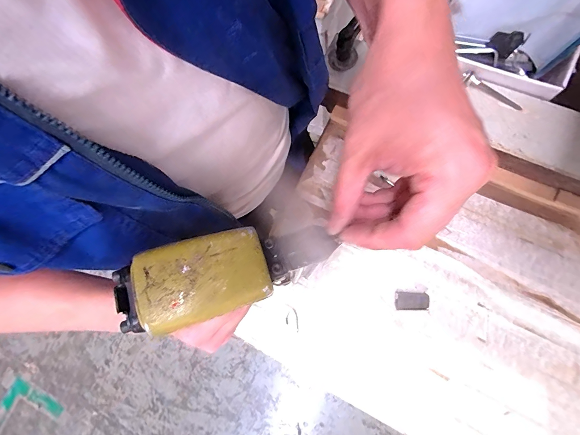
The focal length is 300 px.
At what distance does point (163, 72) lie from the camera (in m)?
0.20

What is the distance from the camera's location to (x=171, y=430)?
4.188ft

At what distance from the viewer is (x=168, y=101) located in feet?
0.69

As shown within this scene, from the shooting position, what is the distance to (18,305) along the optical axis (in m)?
0.28

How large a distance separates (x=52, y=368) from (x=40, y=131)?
1.78 m

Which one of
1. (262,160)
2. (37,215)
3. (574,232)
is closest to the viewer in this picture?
(37,215)

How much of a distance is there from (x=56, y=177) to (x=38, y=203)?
1.34 inches

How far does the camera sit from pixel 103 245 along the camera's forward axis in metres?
0.22

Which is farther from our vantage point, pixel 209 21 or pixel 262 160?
pixel 262 160

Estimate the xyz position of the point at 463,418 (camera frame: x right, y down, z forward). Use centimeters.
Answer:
(22.2, 25.7, 38.7)

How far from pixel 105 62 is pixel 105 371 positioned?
5.302 ft

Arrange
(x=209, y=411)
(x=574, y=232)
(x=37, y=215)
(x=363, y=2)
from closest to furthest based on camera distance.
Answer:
(x=37, y=215) → (x=363, y=2) → (x=574, y=232) → (x=209, y=411)

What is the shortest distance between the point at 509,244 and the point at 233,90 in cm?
41.7

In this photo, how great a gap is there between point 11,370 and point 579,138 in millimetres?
2144

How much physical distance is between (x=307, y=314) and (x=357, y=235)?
0.28 metres

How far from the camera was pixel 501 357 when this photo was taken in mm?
394

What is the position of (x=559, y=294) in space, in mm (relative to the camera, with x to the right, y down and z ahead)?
(357, 102, 400)

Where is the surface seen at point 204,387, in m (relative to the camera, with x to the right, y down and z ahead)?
(-0.366, 0.732, 1.301)

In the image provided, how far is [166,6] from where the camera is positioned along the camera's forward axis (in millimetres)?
168

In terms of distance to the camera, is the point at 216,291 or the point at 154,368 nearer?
the point at 216,291

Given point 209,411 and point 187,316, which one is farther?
point 209,411

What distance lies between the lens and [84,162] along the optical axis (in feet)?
0.54

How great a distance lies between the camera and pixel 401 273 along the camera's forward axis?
432 mm
